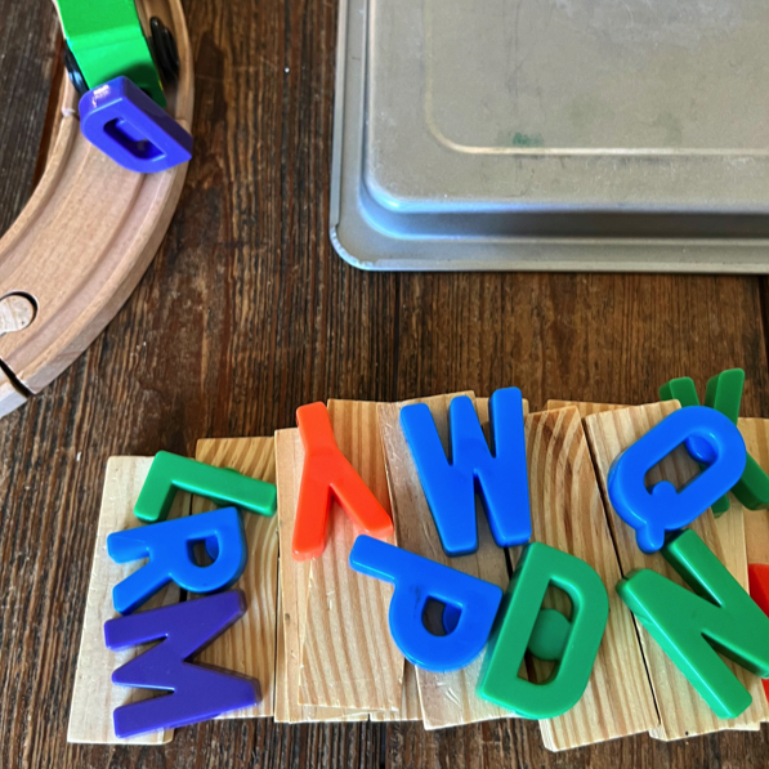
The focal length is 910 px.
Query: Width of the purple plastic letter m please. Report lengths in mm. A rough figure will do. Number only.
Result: 41
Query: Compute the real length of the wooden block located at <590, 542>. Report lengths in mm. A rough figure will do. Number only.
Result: 85
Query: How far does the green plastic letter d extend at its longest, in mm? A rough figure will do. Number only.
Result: 40
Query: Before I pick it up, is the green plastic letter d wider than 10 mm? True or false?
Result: true
